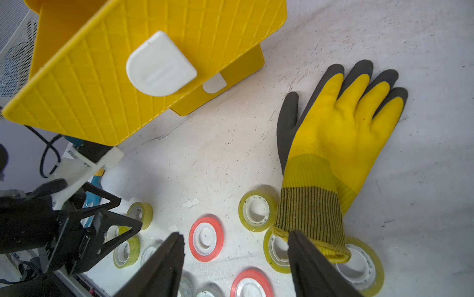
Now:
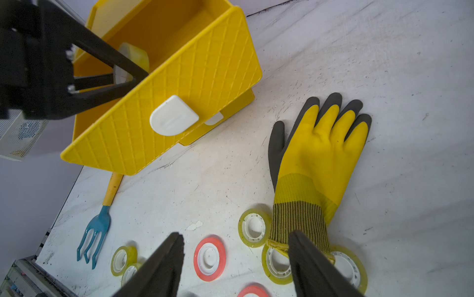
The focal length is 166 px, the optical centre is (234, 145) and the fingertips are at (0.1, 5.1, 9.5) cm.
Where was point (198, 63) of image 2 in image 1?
out of view
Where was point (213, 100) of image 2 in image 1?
[217, 49]
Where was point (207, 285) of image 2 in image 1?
[203, 265]
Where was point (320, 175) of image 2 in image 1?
[339, 158]
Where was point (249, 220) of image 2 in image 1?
[251, 202]
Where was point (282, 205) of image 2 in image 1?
[293, 190]
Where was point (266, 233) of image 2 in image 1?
[270, 218]
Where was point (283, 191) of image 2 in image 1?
[294, 174]
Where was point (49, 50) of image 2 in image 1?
out of view
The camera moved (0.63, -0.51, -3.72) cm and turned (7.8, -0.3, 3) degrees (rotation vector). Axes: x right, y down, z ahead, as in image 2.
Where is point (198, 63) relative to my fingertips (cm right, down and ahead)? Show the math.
Same point in image 1: out of view, so can't triangulate
Depth by eye: about 12.9 cm
Right of the camera: about -2.8 cm
Down from the camera: about -5.9 cm
Offset = (right, down, depth) - fingertips = (-2.8, -5.9, 12.9) - (0.1, 5.1, 9.5) = (-2.9, -11.0, 3.4) cm
Between the fingers? no
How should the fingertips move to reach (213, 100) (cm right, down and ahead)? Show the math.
Same point in image 1: (217, 49)
Lens distortion: small
With the camera's turn undone = (217, 49) rotated by (-7.8, 0.3, -3) degrees = (215, 78)
Disparity in y = 78 - 100 = -22 px
Pixels from centre = 78 - 145 = -67 px
Depth = (focal length * move down - pixels from centre * move ahead) / disparity = (166 * (-0.51) - (-67) * (-3.72)) / (-22) = (-84.66 - 249.24) / (-22) = -333.9 / (-22) = 15.2 cm
Right of the camera: about -1.9 cm
Down from the camera: about -3.8 cm
Offset = (right, down, depth) - fingertips = (-1.9, -3.8, 15.2) - (0.1, 5.1, 9.5) = (-2.0, -8.9, 5.7) cm
Between the fingers? no
